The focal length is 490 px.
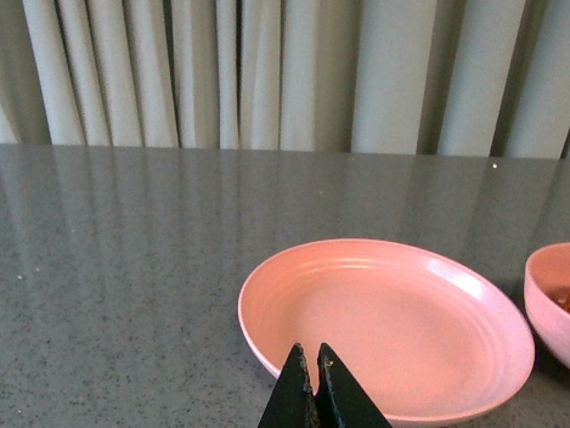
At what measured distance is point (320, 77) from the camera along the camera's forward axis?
0.704 meters

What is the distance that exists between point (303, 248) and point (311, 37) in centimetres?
37.2

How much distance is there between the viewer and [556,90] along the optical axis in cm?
69.3

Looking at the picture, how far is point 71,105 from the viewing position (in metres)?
0.700

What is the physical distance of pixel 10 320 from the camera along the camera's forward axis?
34.5cm

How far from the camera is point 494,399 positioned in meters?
0.275

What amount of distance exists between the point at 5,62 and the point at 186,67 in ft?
0.870

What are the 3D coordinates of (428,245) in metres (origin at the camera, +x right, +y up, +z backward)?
(0.141, -0.031, -0.486)

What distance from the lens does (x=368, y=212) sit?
55.1 cm

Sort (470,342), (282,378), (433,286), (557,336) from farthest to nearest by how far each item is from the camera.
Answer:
(433,286) → (470,342) → (557,336) → (282,378)

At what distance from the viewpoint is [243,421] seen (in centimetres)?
27.2

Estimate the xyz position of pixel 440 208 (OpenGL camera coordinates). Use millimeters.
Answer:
(178, 5, -570)

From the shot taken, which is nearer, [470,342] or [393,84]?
[470,342]

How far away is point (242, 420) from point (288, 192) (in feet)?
1.158

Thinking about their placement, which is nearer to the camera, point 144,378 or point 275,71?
point 144,378

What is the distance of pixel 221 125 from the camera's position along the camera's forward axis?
72.8cm

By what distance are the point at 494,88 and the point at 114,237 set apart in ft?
1.787

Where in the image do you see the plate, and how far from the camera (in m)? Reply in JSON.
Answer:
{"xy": [387, 321], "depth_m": 0.358}
